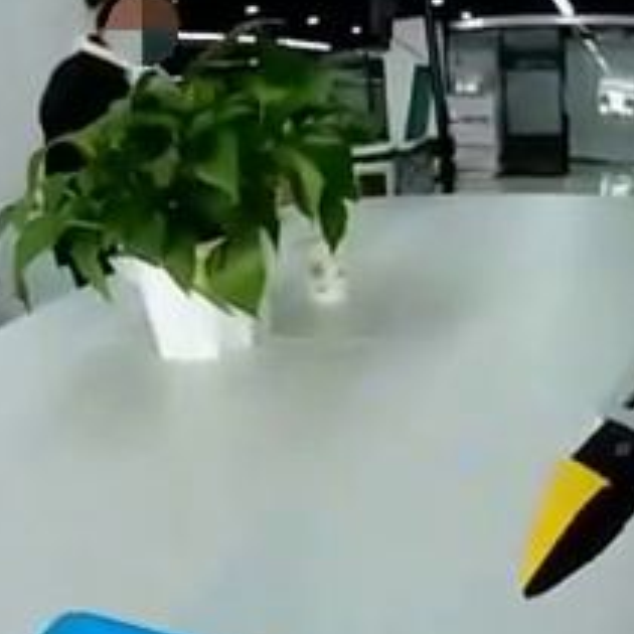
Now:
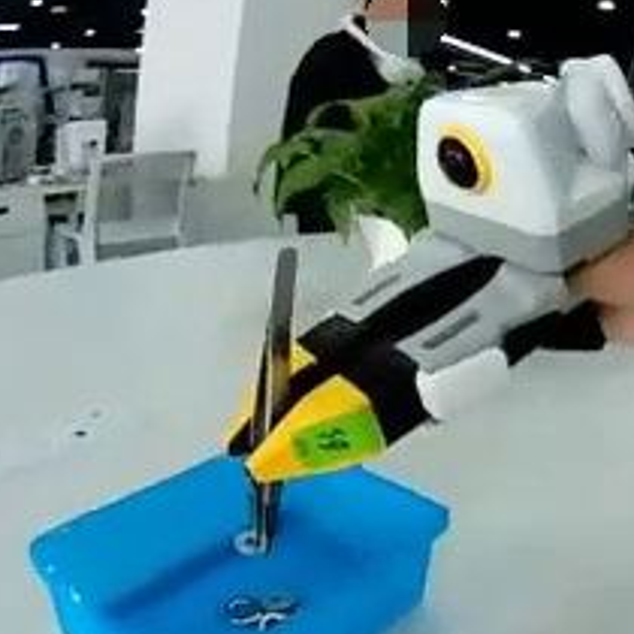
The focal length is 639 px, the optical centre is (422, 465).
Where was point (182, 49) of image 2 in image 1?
out of view
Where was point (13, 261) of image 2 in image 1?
out of view
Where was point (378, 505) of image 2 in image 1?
out of view
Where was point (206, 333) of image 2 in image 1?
out of view
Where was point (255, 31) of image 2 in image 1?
out of view
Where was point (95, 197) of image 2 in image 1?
out of view
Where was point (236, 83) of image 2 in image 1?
out of view
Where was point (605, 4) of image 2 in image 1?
out of view
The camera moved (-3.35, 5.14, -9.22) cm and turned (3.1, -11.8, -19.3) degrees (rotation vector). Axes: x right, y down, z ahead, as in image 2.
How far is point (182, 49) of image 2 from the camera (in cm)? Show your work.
In image 1: out of view, so can't triangulate
Depth by eye ≈ 270.4 cm
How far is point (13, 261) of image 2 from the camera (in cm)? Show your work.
In image 1: out of view, so can't triangulate
Depth by eye ≈ 207.0 cm
